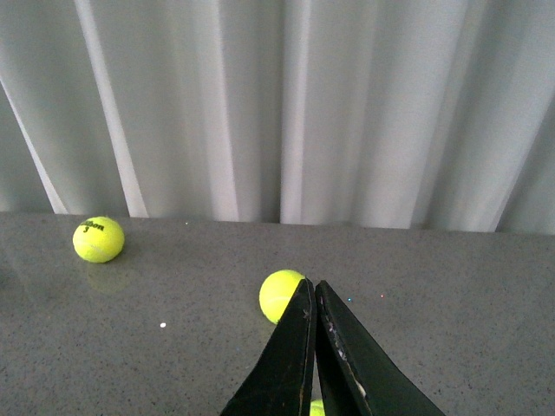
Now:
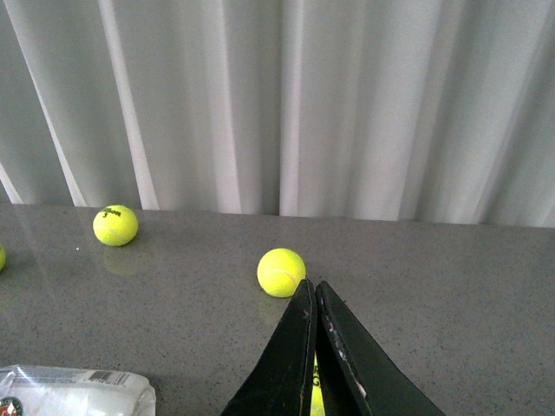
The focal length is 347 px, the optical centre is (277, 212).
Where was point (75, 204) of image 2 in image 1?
[55, 212]
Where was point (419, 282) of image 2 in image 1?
[438, 303]
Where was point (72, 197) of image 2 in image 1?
[51, 203]
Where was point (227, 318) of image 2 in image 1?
[226, 352]
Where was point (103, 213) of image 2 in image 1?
[84, 227]
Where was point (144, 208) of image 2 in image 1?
[131, 215]
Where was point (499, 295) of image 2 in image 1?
[528, 319]
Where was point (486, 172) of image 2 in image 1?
[509, 177]
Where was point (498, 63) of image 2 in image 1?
[530, 57]
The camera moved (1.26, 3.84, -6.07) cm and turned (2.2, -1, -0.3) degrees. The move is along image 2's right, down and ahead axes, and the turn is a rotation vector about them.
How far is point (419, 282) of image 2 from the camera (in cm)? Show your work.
Match in image 1: (438, 303)
Lens distortion: small
Corrected for the turn = (438, 303) rotated by (-2.2, 1, 0.3) degrees = (447, 319)
Parallax in y = 319 - 282 = 37 px
Pixels from centre = 319 - 212 = 107 px
Depth = (focal length * move down - pixels from centre * move ahead) / parallax = (347 * 3.84 - 107 * (-6.07)) / 37 = (1332.48 - (-649.49)) / 37 = 1981.97 / 37 = 53.6 cm
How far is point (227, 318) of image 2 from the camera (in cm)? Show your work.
Match in image 1: (226, 352)
Lens distortion: small
Corrected for the turn = (226, 352) rotated by (-2.2, 1, 0.3) degrees = (231, 367)
Parallax in y = 367 - 318 = 49 px
Pixels from centre = 367 - 212 = 155 px
Depth = (focal length * move down - pixels from centre * move ahead) / parallax = (347 * 3.84 - 155 * (-6.07)) / 49 = (1332.48 - (-940.85)) / 49 = 2273.33 / 49 = 46.4 cm
